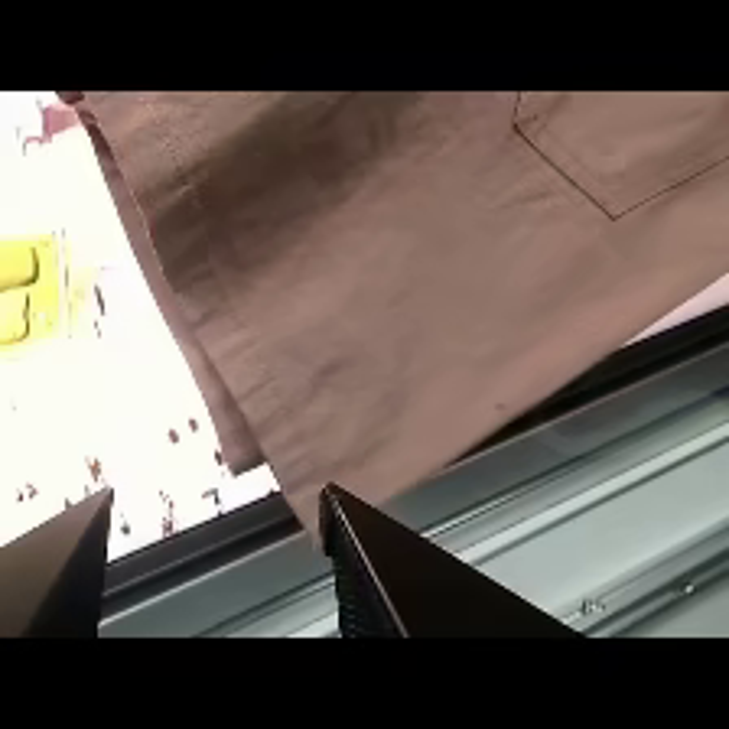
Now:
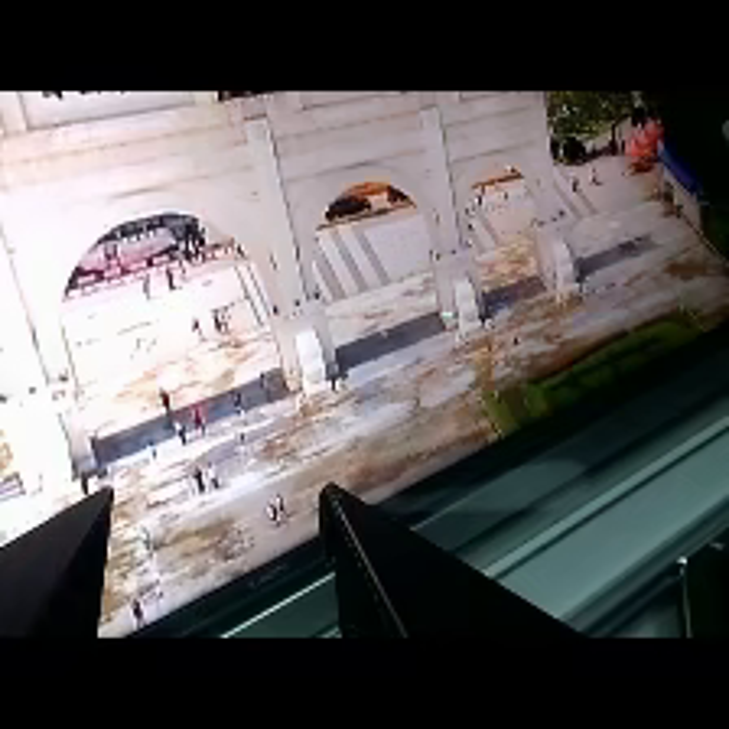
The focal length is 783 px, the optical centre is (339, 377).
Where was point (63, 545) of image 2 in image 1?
on the gripper
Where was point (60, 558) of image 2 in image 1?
on the gripper
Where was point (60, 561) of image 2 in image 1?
on the gripper
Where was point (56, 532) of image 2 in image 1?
on the gripper
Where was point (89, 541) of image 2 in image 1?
on the gripper
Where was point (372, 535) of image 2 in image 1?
on the gripper
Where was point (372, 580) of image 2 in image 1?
on the gripper
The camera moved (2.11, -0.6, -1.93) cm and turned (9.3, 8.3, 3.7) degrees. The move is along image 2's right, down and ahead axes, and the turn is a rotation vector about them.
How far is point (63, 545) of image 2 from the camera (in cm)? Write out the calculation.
Same point in image 1: it moves with the camera, so can't triangulate
Depth by eye ~ 12.9 cm
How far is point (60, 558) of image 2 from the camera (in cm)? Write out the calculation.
Same point in image 1: it moves with the camera, so can't triangulate
Depth by eye ~ 12.5 cm
